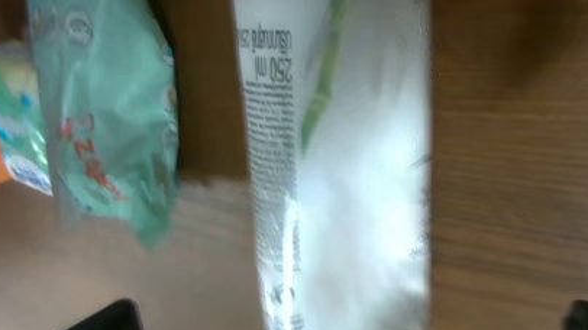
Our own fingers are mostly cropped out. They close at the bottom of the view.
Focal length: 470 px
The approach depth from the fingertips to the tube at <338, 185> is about 1.8 cm.
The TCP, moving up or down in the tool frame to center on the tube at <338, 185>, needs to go 2.3 cm up.
